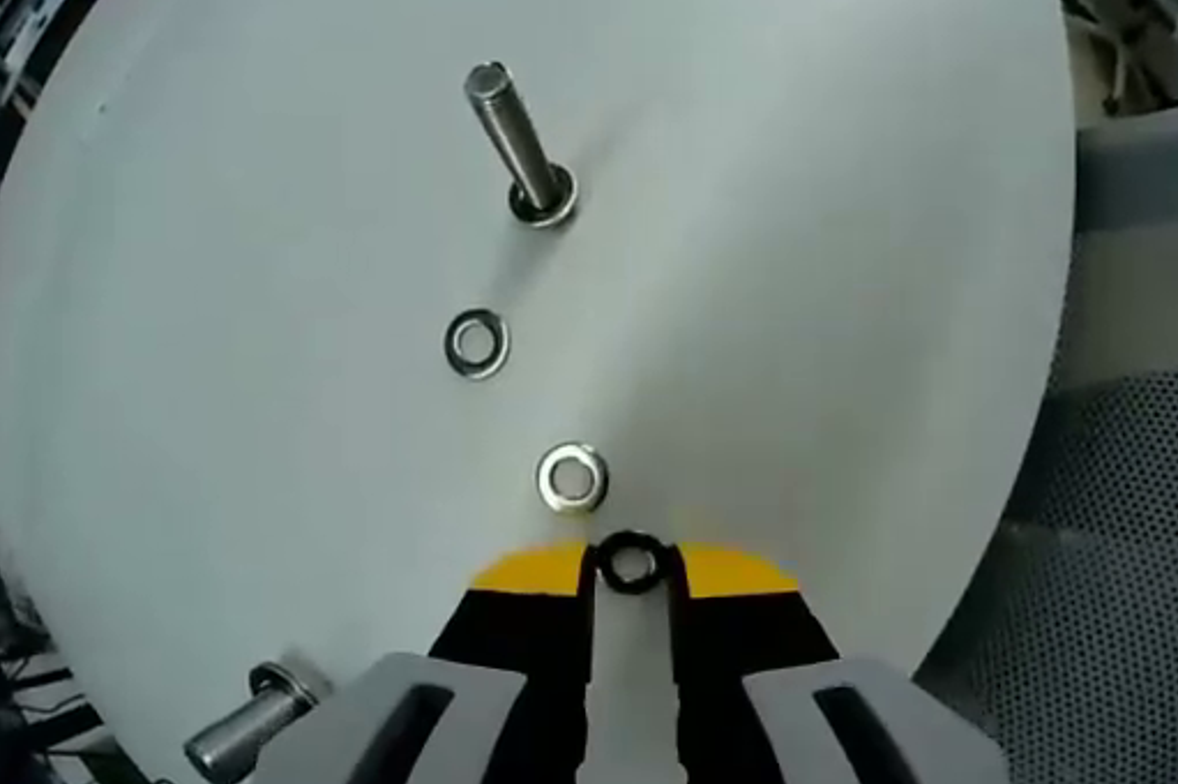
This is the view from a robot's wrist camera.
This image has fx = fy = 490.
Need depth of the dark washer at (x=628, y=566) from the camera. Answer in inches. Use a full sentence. The depth of the dark washer at (x=628, y=566) is 4.9 inches.
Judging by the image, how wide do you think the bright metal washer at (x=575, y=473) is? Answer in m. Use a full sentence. From the image, the width of the bright metal washer at (x=575, y=473) is estimated at 0.020 meters.
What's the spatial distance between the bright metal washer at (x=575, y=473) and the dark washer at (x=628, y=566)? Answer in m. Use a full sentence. The vector from the bright metal washer at (x=575, y=473) to the dark washer at (x=628, y=566) has a length of 0.030 meters.
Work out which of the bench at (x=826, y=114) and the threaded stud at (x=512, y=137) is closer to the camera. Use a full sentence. Measured from the camera, the closer of the bench at (x=826, y=114) and the threaded stud at (x=512, y=137) is the threaded stud.
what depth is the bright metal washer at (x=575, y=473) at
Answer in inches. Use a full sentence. Looking through the camera, the bright metal washer at (x=575, y=473) is about 5.1 inches away.
